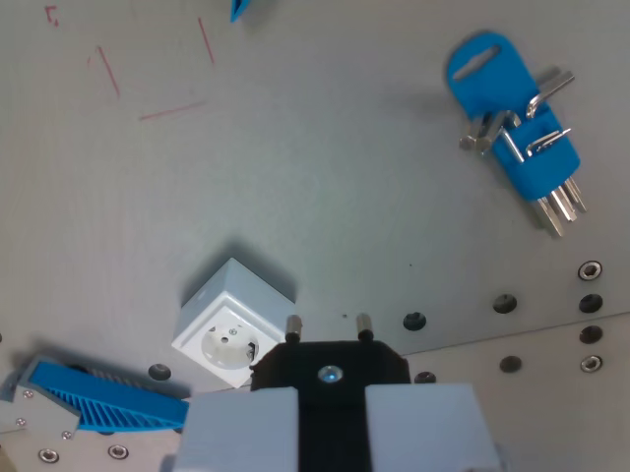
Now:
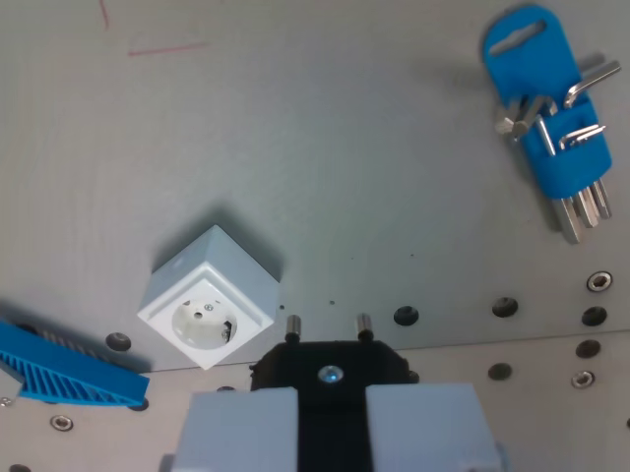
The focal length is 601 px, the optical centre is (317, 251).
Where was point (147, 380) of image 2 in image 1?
[187, 403]
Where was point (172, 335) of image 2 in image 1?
[203, 359]
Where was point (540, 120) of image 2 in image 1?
[505, 132]
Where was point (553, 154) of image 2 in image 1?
[522, 161]
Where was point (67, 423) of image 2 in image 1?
[123, 451]
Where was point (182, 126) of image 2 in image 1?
[192, 175]
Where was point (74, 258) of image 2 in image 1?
[112, 300]
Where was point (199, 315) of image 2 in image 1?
[225, 339]
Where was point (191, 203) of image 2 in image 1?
[208, 241]
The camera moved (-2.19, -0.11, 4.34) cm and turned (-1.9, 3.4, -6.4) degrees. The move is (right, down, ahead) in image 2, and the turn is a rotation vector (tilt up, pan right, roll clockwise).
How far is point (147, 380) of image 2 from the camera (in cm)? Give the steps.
Match in image 1: (187, 403)
Lens distortion: small
With the camera's turn undone = (187, 403) rotated by (1.9, -3.4, 6.4) degrees = (135, 367)
Parallax in y = 367 - 380 = -13 px
Pixels from centre = 367 - 251 = 116 px
Depth = (focal length * move down - pixels from centre * move ahead) / parallax = (601 * (-0.11) - 116 * 4.34) / (-13) = (-66.11 - 503.44) / (-13) = -569.55 / (-13) = 43.8 cm
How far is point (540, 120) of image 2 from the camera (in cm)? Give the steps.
Match in image 1: (505, 132)
Lens distortion: small
With the camera's turn undone = (505, 132) rotated by (1.9, -3.4, 6.4) degrees = (481, 133)
Parallax in x = 481 - 540 = -59 px
Pixels from centre = 481 - 317 = 164 px
Depth = (focal length * move right - pixels from centre * move ahead) / parallax = (601 * (-2.19) - 164 * 4.34) / (-59) = (-1316.19 - 711.76) / (-59) = -2027.95 / (-59) = 34.4 cm
